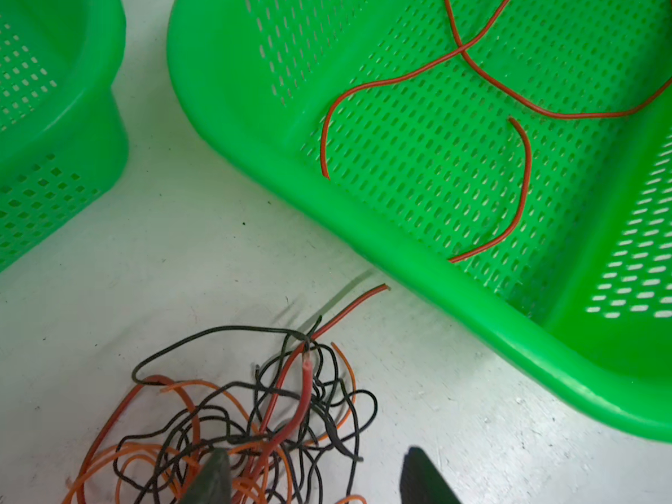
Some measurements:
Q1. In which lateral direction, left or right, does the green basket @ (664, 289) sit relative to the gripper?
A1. right

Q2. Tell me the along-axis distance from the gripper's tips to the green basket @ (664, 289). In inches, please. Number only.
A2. 3.3

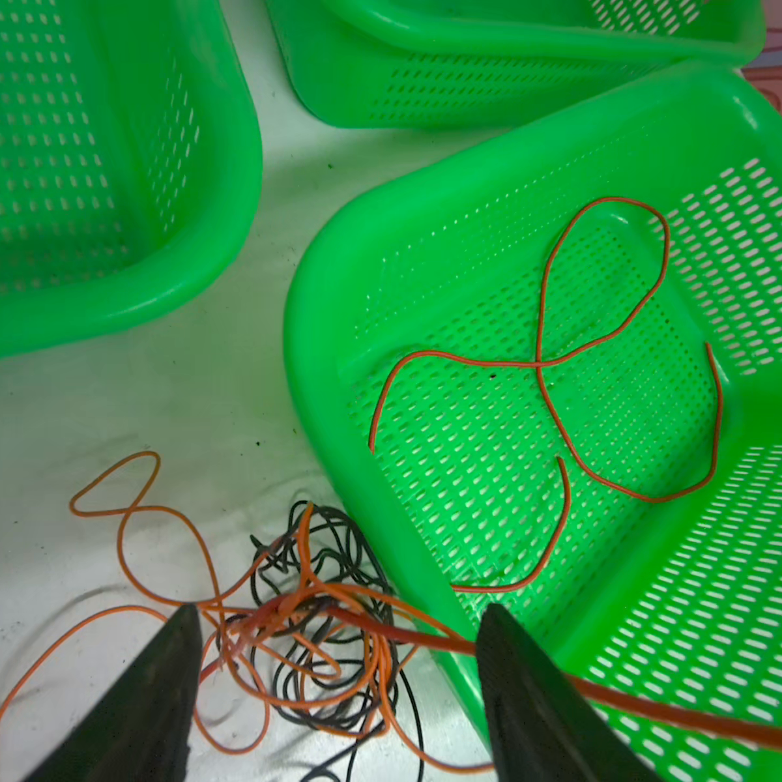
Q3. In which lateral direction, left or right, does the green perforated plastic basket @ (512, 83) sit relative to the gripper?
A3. right

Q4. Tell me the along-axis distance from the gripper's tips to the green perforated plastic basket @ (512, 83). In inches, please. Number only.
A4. 9.7

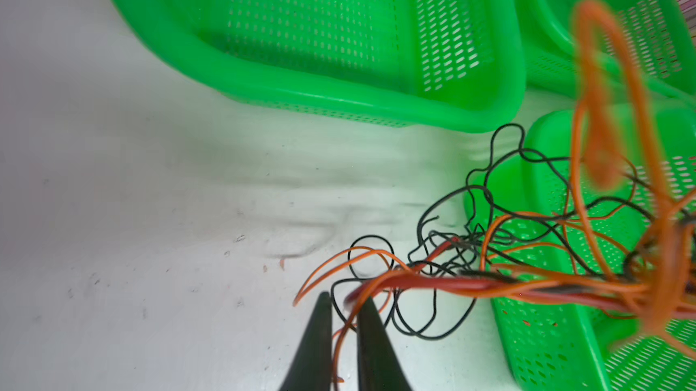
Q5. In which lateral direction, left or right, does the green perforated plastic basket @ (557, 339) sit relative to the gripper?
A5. right

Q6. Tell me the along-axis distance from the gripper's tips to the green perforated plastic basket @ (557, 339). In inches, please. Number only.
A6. 2.0

